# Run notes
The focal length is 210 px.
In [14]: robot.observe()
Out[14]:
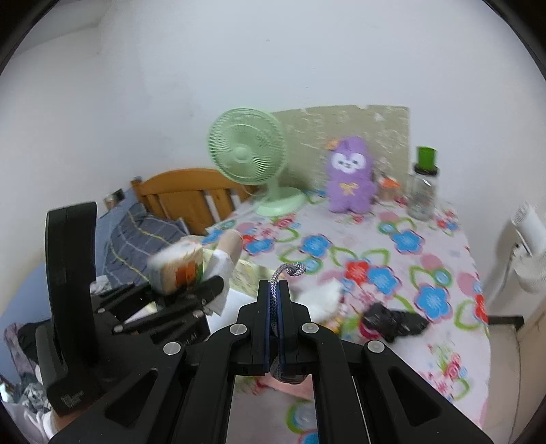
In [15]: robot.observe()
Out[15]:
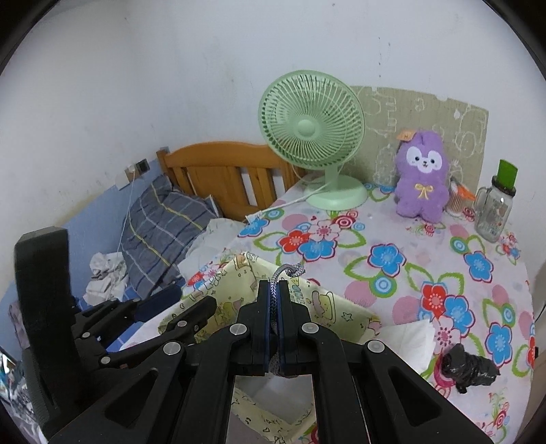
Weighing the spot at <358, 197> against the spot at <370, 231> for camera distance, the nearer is the spot at <370, 231>.
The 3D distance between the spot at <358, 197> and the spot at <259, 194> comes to forty-five centimetres.
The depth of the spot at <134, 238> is ninety centimetres.
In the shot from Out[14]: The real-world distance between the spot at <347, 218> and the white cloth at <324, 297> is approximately thirty-one centimetres.
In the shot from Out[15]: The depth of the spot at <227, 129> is seventy-six centimetres.
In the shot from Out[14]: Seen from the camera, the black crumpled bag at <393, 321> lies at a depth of twenty-five centimetres.
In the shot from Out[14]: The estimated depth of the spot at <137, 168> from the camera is one hundred thirteen centimetres.
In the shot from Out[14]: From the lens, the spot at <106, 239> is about one hundred six centimetres away.
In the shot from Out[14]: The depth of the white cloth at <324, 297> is twenty-eight centimetres.
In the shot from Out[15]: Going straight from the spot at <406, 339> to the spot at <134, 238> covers one hundred eleven centimetres.
